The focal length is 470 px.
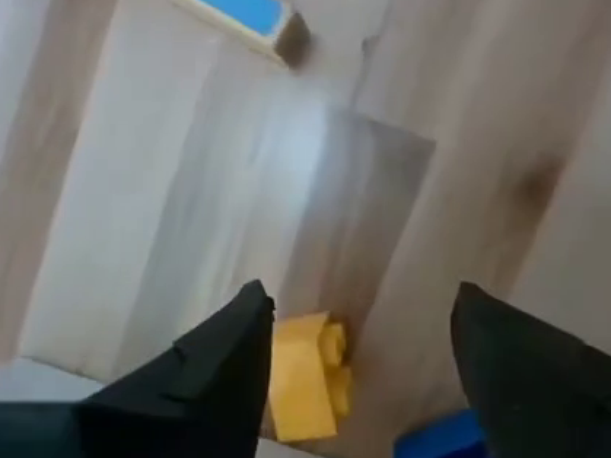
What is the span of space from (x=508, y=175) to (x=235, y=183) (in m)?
0.097

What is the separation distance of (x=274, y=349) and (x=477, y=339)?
0.075m

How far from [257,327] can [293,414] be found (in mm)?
74

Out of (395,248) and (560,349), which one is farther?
(395,248)

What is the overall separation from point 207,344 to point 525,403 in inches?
2.01

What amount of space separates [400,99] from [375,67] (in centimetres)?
1.4

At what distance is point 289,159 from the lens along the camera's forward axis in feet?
0.568

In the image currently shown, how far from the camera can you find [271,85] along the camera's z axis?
0.564 feet

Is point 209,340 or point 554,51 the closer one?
point 209,340

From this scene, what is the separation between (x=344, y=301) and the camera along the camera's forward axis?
0.572ft

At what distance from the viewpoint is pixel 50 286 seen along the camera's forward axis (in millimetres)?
193

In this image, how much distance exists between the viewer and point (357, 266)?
0.565 ft

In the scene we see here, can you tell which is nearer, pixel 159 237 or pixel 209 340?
pixel 209 340

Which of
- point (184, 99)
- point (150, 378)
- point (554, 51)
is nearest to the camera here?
point (150, 378)

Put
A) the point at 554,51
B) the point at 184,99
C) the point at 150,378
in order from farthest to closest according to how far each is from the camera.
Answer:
the point at 184,99, the point at 554,51, the point at 150,378

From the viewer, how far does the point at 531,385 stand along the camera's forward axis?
71mm

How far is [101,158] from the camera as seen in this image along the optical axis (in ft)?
0.608

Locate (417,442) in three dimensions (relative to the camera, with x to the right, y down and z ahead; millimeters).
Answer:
(39, 74, 163)

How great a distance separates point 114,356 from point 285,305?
7.4 centimetres

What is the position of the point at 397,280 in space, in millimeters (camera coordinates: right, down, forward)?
(33, 19, 170)

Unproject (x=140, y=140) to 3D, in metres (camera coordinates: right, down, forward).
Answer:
(-0.063, -0.034, 0.182)

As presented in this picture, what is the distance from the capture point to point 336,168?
17.1 cm

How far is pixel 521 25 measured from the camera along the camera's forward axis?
0.156 metres
